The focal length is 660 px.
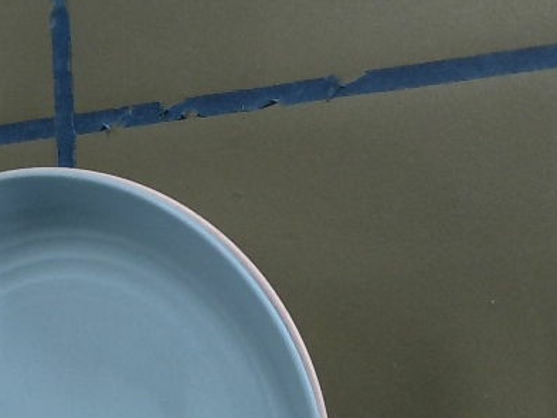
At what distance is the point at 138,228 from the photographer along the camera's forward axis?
0.262m

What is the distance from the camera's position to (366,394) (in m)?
0.266

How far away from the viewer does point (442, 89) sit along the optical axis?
0.925 feet

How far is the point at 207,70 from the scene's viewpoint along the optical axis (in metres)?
0.298

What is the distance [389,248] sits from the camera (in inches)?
10.81

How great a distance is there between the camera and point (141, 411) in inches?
10.23

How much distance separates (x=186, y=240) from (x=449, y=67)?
13.1 centimetres

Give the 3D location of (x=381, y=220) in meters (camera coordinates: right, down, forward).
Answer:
(0.043, 0.005, 0.277)

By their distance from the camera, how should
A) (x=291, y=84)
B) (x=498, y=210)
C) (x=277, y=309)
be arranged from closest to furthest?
1. (x=277, y=309)
2. (x=498, y=210)
3. (x=291, y=84)

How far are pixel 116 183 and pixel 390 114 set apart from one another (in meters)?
0.118

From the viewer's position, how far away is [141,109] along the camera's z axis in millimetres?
300

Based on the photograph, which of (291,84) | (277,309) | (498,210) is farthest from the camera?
(291,84)

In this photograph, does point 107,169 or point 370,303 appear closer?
point 370,303

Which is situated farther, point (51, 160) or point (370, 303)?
point (51, 160)

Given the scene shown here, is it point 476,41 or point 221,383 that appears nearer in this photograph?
point 221,383

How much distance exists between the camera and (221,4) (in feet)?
0.992

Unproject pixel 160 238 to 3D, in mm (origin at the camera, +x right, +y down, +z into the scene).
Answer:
(-47, 12, 260)

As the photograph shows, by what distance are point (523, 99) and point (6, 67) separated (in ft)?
0.769

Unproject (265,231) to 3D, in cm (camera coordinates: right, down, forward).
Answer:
(-0.6, 1.0, 28.2)

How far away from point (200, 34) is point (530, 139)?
148mm

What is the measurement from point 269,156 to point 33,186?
0.101m

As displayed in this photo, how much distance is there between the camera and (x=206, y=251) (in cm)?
25.6

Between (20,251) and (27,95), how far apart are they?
0.081m
